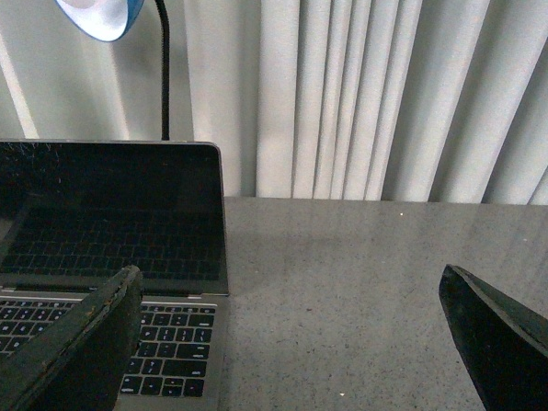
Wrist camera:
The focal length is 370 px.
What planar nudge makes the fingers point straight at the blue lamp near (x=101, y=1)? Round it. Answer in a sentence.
The sideways and vertical offset from the gripper's axis to the blue lamp near (x=101, y=1) is 15 centimetres left and 6 centimetres up.
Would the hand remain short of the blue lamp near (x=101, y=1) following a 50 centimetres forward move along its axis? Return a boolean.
False
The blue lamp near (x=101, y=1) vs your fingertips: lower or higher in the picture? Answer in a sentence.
The blue lamp near (x=101, y=1) is higher in the picture.
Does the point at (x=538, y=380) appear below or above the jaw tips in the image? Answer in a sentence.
The point at (x=538, y=380) appears below the jaw tips in the image.
